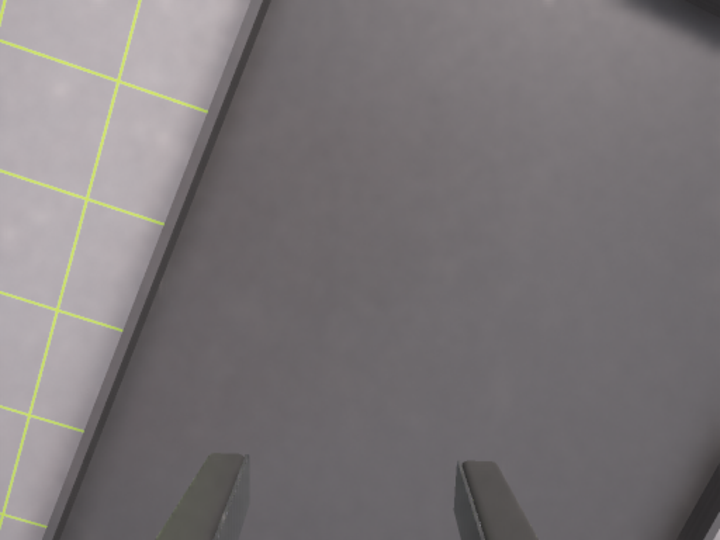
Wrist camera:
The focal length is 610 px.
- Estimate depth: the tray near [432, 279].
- It's 17.2 cm away.
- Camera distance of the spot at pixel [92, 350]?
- Somewhere near 17.6 cm.
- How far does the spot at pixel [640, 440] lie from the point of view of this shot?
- The camera is 18.2 cm from the spot at pixel [640, 440].
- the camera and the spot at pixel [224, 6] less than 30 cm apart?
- Yes.
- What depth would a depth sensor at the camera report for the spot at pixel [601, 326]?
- 17.5 cm.
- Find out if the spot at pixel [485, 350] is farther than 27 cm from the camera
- No.
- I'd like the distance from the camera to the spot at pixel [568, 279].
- That's 17.3 cm.
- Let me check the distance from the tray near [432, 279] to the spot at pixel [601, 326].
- Roughly 5.1 cm.
